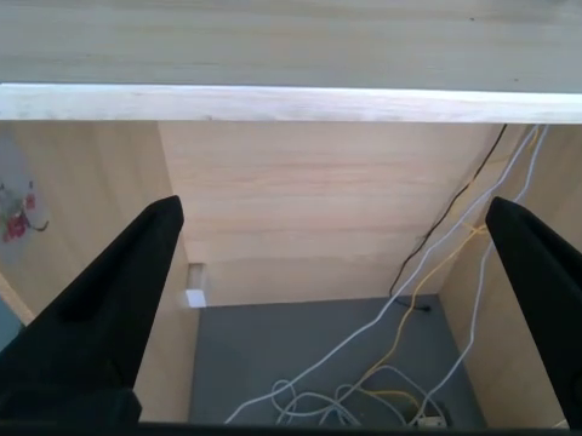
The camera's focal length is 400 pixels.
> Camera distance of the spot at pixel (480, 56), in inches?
8 in
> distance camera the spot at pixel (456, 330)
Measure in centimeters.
104 cm
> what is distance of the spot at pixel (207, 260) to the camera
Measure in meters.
0.93 m
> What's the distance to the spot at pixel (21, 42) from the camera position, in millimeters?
194 mm
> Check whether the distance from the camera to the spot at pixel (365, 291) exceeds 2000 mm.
Nope
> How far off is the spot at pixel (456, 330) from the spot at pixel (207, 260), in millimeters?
669 mm
